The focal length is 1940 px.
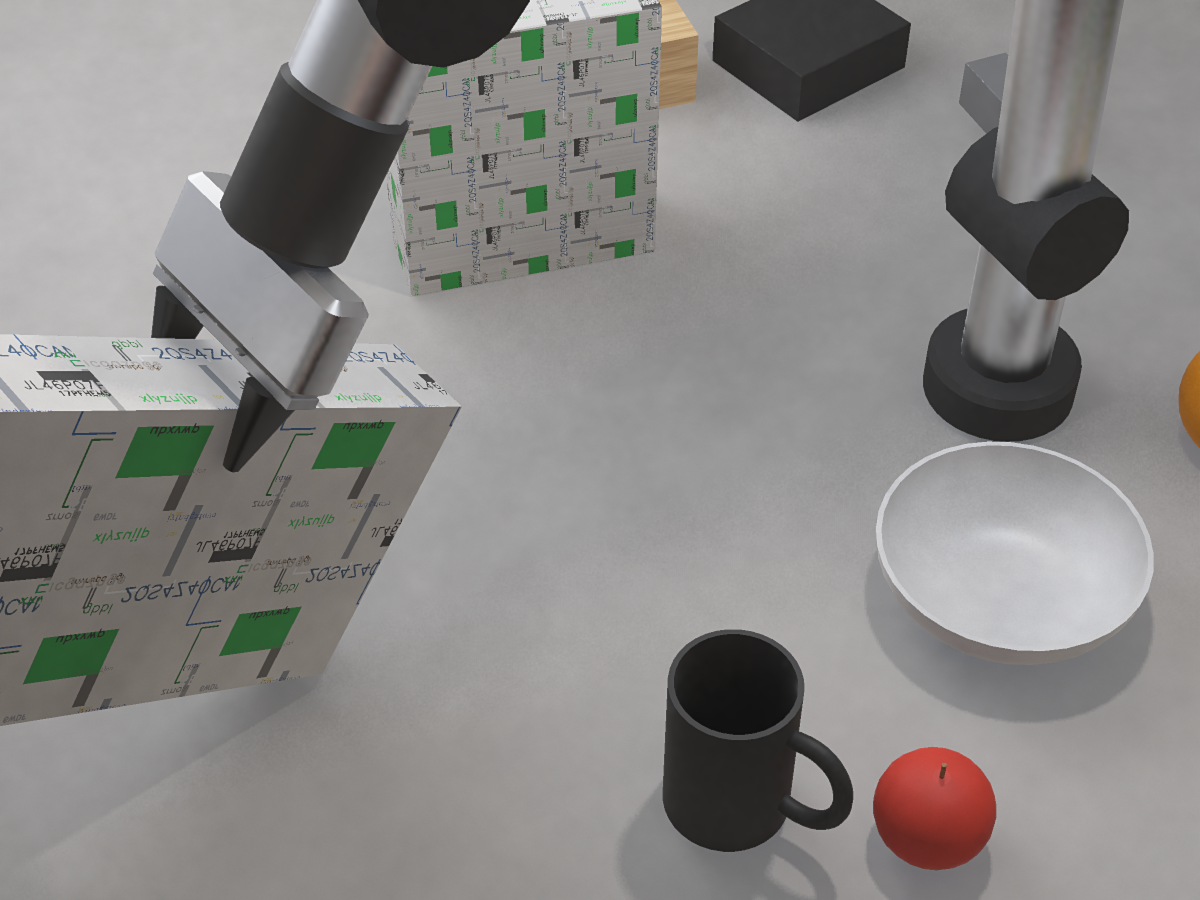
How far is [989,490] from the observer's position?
113.4 cm

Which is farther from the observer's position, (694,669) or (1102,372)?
(1102,372)

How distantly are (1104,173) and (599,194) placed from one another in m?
0.372

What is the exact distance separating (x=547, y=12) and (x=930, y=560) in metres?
0.395

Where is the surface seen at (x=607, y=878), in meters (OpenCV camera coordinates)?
(0.004, 0.216, 0.980)

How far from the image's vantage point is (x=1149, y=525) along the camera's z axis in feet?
3.747

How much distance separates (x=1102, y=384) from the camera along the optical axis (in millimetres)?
1223

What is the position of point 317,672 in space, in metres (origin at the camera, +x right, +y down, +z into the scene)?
(-0.152, 0.120, 1.049)

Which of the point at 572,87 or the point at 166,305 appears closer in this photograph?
the point at 166,305

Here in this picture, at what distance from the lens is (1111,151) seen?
4.540 feet

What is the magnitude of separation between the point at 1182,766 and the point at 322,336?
0.516 meters

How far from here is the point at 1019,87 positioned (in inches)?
40.47

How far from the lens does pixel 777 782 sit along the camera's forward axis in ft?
3.147

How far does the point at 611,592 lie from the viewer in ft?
3.631

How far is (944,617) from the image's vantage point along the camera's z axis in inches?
42.86

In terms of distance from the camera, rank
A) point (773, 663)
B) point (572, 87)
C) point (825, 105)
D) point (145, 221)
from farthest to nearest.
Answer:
point (825, 105)
point (145, 221)
point (572, 87)
point (773, 663)

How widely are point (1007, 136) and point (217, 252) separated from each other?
1.455 feet
